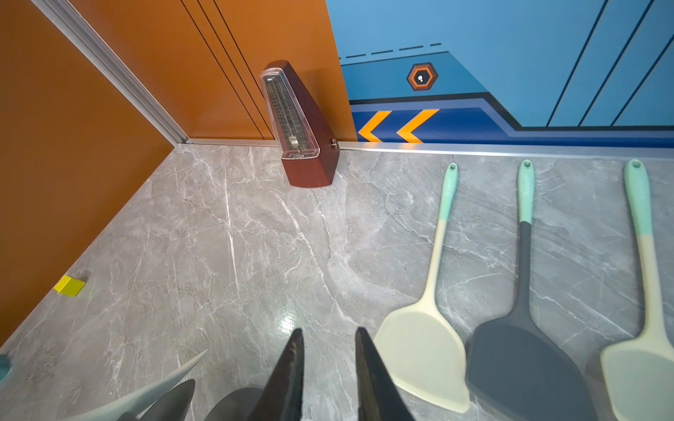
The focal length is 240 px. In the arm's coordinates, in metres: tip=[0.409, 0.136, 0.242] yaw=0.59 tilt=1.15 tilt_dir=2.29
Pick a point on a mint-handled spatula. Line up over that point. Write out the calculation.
Mint-handled spatula: pixel (417, 342)
Where the gripper would land: (387, 383)
Offset right in the image ≈ 0.040 m
Offset up in the image ≈ 0.035 m
Image right, in the arm's axes = (cos(yaw), sin(yaw)) = (cos(0.59), sin(0.59)) = (0.831, 0.556)
Image up, in the arm's axes = (-sin(yaw), cos(yaw)) = (-0.556, 0.831)
Move = offset right * image right + offset up * image up = 0.040 * (0.831, 0.556) + 0.035 * (-0.556, 0.831) = (0.014, 0.051) m
Goal = tip + move = (0.409, 0.136) + (0.014, 0.051) = (0.423, 0.187) m
Length of the move = sqrt(0.014^2 + 0.051^2) = 0.053 m
Already lined up (within 0.02 m)? 0.053 >= 0.02, so no
